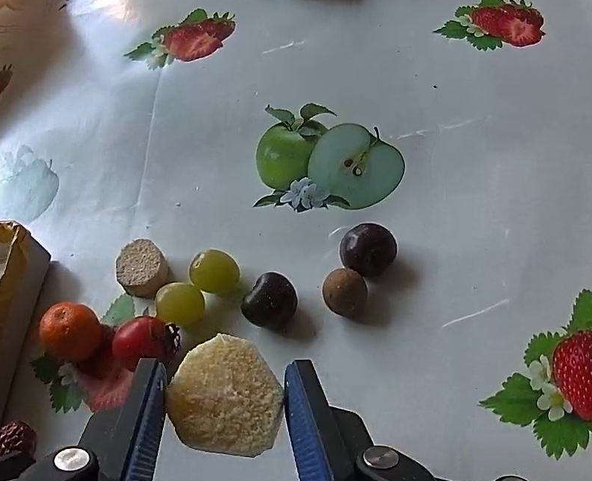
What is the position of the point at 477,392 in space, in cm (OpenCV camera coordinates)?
(8.1, 6.5, 18.3)

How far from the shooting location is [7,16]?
1.356ft

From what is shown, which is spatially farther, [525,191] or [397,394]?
[525,191]

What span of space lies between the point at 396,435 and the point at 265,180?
16.7cm

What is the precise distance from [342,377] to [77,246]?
201 millimetres

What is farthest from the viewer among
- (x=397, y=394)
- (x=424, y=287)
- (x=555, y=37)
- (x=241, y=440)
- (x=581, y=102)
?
(x=555, y=37)

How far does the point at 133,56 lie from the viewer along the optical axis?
0.356 metres

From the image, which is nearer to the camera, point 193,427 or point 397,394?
point 193,427

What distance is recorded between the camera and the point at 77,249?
11.37 inches

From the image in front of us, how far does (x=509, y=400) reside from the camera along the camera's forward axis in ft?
0.576

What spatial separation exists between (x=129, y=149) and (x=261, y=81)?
108 millimetres

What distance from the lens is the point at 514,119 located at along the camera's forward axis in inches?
10.26

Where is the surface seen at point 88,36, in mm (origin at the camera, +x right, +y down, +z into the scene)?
(-196, -205, 386)

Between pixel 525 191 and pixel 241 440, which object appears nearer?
pixel 241 440

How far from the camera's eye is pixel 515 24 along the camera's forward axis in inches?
11.85

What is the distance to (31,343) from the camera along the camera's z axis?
0.828 feet

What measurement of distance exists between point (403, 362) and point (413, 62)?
209 millimetres

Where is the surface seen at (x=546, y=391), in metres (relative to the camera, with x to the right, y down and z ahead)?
(0.113, 0.064, 0.173)

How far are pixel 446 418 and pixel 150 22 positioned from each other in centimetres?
38.9

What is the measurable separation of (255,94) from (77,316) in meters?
0.189

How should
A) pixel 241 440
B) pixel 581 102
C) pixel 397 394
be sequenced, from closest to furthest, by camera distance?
pixel 241 440, pixel 397 394, pixel 581 102

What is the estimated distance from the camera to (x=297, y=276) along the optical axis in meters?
0.243

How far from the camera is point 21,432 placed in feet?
0.530
